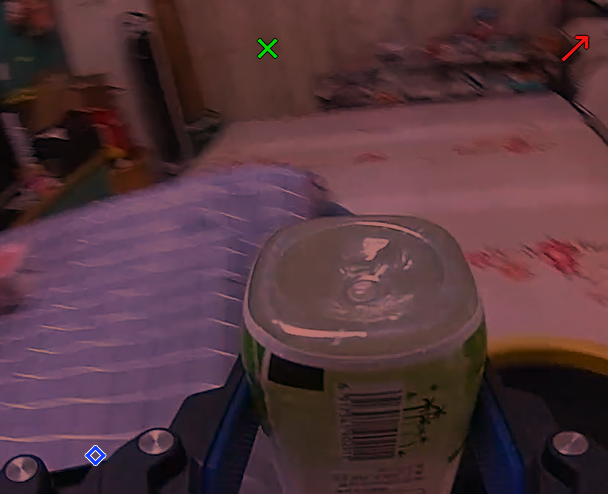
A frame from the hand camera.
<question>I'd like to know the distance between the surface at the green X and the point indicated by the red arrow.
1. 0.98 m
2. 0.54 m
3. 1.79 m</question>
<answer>3</answer>
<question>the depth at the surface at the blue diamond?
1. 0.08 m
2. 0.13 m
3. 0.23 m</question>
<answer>3</answer>
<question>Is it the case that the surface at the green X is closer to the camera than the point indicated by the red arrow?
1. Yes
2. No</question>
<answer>2</answer>
